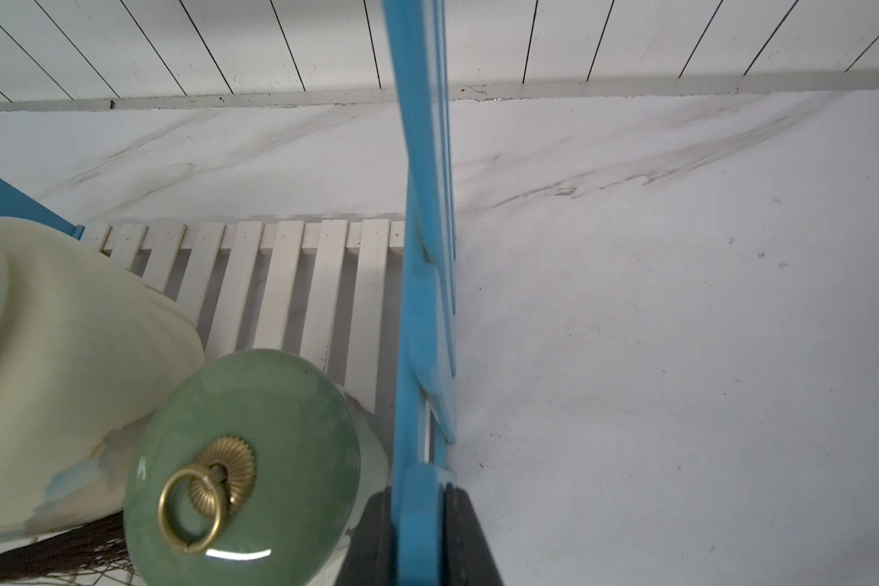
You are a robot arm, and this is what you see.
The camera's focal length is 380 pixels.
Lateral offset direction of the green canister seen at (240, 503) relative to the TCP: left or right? The answer is left.
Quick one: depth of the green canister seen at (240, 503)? 11.0 cm.
